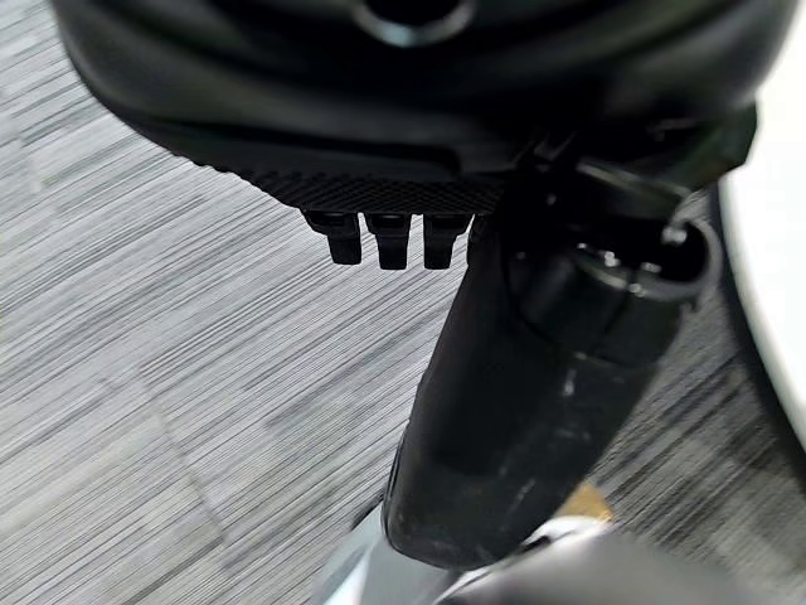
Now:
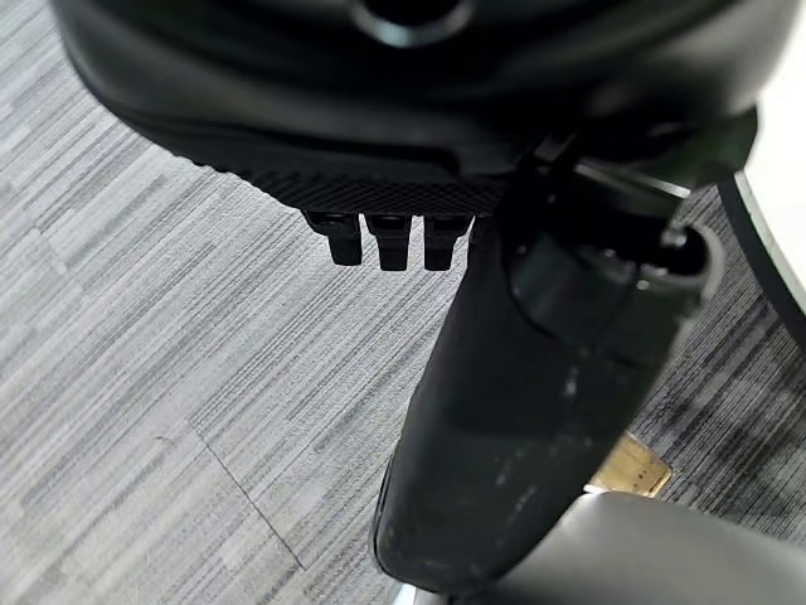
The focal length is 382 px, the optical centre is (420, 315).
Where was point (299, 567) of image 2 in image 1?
[222, 541]
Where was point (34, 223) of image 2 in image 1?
[20, 134]
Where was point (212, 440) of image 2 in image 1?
[159, 394]
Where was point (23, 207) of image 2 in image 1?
[12, 115]
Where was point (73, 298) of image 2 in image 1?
[44, 217]
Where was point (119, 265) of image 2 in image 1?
[101, 194]
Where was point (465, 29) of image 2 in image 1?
on the gripper
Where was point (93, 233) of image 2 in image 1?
[82, 156]
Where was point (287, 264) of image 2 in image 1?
[279, 232]
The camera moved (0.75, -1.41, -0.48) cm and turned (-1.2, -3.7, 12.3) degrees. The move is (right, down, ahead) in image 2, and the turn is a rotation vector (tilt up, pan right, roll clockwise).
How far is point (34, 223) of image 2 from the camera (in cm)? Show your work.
Match in image 1: (20, 134)
Lens distortion: small
Corrected for the turn = (20, 134) rotated by (1.2, 3.7, -12.3) degrees = (38, 218)
Shift in y = 218 - 223 = -5 px, too small to triangulate
Depth ~ 79.5 cm
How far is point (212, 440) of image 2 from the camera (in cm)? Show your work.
Match in image 1: (159, 394)
Lens distortion: small
Corrected for the turn = (159, 394) rotated by (1.2, 3.7, -12.3) degrees = (215, 432)
Shift in y = 432 - 440 = -8 px, too small to triangulate
Depth ~ 62.4 cm
